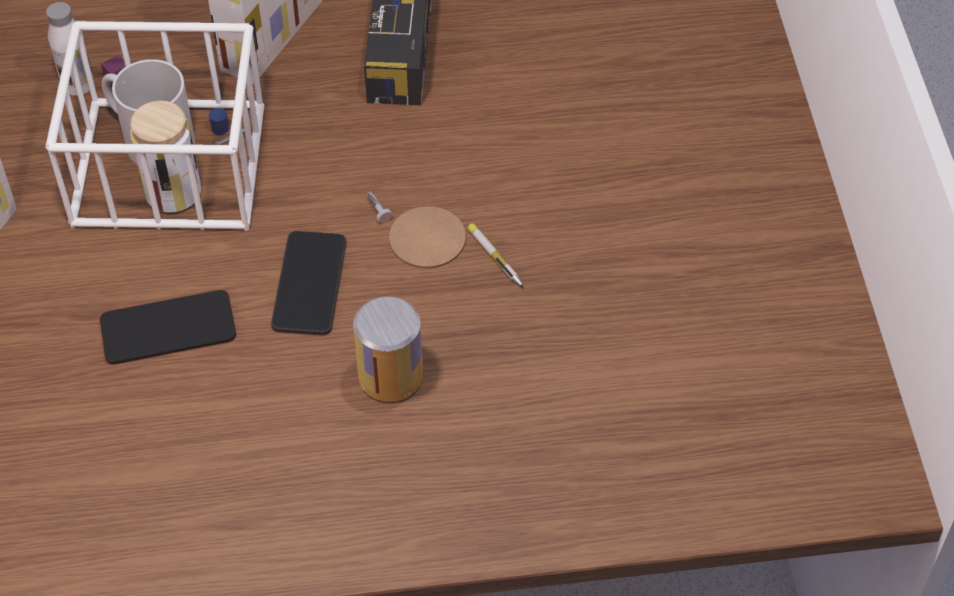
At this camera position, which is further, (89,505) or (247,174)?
(247,174)

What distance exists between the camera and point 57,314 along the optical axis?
6.897 ft

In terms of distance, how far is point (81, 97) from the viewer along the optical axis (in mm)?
2208

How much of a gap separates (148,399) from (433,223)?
409 mm

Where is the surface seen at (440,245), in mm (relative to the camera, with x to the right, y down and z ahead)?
(-45, -64, 2158)

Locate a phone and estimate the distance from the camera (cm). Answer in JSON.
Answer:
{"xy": [308, 283], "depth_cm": 211.9}

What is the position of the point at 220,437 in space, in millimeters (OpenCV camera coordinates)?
(-288, 157, 2001)

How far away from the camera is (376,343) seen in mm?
1943

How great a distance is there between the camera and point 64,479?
197.0 cm

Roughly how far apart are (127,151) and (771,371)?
2.580ft

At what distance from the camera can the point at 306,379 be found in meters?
2.048

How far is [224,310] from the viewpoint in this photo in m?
2.096

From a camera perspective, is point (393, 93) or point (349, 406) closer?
point (349, 406)

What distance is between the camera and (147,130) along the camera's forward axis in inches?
82.39

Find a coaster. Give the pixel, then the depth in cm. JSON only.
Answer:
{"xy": [427, 237], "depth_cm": 216.5}

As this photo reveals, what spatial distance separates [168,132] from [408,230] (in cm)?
31.2

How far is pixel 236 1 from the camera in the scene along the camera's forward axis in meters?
2.205

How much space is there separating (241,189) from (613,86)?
52.1 cm

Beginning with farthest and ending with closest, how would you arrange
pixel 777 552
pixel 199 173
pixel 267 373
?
1. pixel 199 173
2. pixel 267 373
3. pixel 777 552
